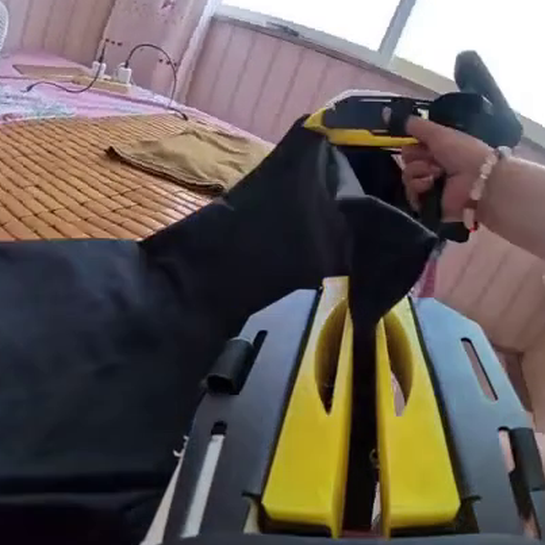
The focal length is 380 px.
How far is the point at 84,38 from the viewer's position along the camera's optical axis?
2.08 m

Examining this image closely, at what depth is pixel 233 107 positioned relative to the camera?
83.75 inches

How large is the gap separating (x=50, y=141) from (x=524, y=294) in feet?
7.21

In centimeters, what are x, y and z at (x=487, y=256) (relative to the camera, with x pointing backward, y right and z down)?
(-183.6, 115.8, -9.5)

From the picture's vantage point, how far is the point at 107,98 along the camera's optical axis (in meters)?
1.28

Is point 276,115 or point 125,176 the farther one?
point 276,115

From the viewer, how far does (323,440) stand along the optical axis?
0.07 m

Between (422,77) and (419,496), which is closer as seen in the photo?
(419,496)

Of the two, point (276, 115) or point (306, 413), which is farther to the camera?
point (276, 115)

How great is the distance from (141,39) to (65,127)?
156.9 centimetres

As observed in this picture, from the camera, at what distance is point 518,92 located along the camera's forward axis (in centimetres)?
163.4

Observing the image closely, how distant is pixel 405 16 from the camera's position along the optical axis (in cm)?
172.8

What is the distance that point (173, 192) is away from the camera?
2.397 feet

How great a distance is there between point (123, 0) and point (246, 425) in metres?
2.76

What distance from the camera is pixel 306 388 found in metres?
0.08

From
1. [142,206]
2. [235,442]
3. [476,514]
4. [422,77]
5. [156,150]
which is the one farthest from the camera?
[422,77]

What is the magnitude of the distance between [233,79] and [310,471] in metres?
2.33

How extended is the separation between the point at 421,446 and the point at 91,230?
556 millimetres

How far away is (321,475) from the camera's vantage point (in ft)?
0.22

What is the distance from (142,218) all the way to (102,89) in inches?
42.81

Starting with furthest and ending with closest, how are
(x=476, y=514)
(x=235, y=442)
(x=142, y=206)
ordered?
(x=142, y=206) > (x=235, y=442) > (x=476, y=514)

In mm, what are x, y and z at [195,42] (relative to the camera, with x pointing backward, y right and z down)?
(-1978, -503, -1292)

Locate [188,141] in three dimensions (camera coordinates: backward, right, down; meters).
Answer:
(-0.955, -0.225, -0.332)
